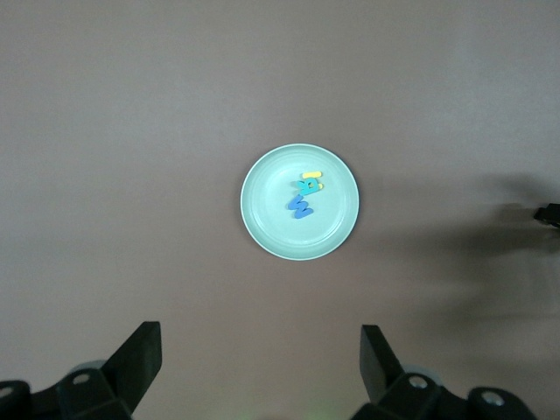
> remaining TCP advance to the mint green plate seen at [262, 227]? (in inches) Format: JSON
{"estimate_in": 17.2}
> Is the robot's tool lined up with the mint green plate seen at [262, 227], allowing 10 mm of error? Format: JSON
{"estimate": false}
